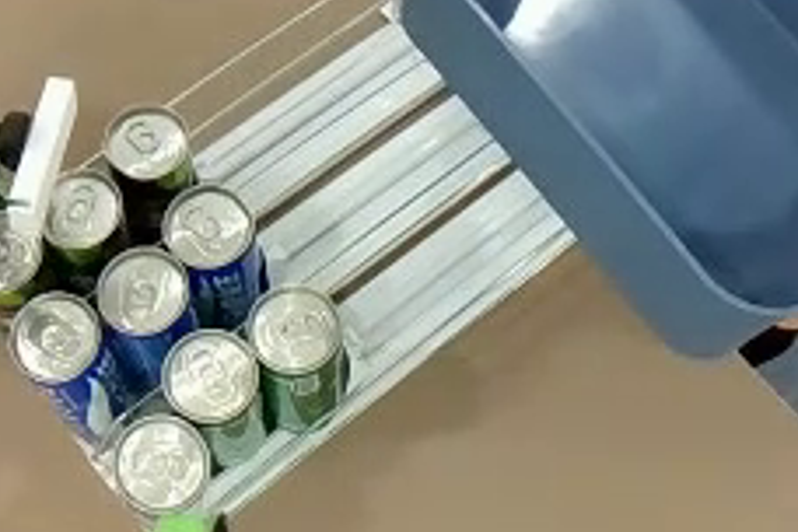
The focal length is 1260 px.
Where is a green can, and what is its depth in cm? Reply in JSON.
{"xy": [299, 348], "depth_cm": 66.8}
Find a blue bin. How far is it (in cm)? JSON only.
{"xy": [642, 5], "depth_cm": 71.7}
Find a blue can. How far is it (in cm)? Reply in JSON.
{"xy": [145, 302], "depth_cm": 66.3}
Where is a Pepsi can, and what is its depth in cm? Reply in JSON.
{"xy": [57, 348], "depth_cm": 64.4}
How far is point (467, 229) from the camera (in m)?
0.859
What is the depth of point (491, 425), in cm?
80.7
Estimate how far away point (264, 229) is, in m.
0.838
